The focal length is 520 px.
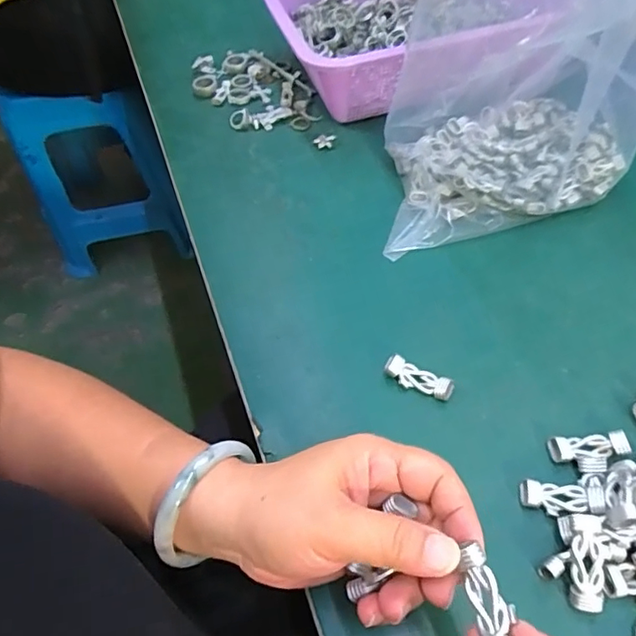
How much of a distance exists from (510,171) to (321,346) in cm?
22.3

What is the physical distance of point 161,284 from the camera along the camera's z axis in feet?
4.28

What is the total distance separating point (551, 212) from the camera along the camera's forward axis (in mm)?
420

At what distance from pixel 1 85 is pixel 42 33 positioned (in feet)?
0.60

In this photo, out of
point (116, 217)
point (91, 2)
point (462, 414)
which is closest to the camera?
point (462, 414)

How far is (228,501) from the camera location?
0.786 ft

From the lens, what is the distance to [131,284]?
4.376 feet

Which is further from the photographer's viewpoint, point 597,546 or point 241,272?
point 241,272

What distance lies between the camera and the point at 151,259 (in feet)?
4.28

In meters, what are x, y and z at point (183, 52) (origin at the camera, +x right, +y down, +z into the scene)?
(-0.154, -0.304, 0.595)

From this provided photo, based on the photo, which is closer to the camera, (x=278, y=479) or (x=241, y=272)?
(x=278, y=479)

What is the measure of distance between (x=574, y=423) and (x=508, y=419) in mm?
40

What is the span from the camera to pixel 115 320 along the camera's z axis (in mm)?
1351

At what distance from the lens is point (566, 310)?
379mm

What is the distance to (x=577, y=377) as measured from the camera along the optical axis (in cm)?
34.3

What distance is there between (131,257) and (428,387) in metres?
1.13

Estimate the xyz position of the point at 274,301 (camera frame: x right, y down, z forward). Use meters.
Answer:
(-0.033, -0.012, 0.390)

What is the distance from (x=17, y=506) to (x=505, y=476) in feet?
0.83

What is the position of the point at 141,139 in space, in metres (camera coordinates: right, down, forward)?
(-0.358, -0.361, 1.052)

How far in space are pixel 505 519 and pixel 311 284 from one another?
0.21m

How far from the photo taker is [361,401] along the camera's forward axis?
1.125ft

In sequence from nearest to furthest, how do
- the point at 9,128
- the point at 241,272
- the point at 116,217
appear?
1. the point at 241,272
2. the point at 9,128
3. the point at 116,217
